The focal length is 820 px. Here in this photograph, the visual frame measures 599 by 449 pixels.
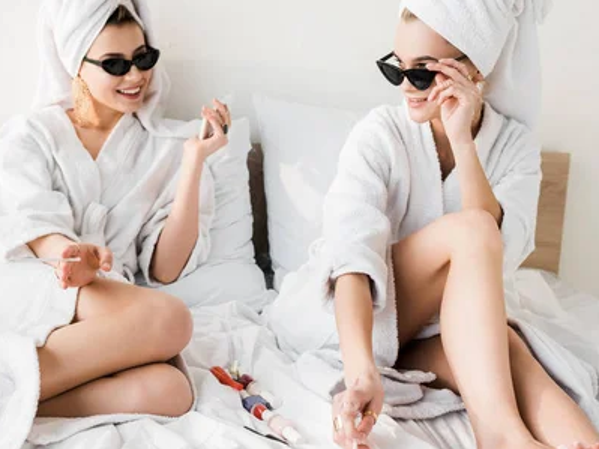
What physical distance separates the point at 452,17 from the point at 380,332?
1.80 ft

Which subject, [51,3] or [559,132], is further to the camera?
[559,132]

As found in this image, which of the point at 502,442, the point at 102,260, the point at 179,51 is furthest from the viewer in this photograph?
the point at 179,51

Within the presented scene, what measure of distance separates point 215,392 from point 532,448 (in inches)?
19.4

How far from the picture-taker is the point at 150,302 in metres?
1.34

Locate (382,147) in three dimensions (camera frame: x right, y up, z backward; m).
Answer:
(0.15, 0.14, -1.50)

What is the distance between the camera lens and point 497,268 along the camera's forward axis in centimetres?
124

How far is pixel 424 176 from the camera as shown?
1503mm

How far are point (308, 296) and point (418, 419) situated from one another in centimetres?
32

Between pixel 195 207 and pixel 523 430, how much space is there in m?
0.85

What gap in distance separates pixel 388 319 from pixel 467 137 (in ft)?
1.11

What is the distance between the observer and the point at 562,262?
2.22m

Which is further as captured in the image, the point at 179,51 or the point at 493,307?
the point at 179,51

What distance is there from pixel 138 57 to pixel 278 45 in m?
0.45

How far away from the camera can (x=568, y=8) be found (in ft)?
6.85

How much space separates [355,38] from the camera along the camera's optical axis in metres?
2.04

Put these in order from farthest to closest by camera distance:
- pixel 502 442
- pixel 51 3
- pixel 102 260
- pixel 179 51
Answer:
pixel 179 51 → pixel 51 3 → pixel 102 260 → pixel 502 442

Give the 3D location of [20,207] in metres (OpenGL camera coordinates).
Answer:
(-0.52, 0.03, -1.53)

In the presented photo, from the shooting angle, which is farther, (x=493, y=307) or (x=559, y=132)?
(x=559, y=132)

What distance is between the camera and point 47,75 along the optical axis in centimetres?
176

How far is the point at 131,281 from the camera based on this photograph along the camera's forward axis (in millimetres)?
1685

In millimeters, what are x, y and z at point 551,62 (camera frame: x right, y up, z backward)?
(652, 419, -2117)

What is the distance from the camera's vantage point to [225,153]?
185cm
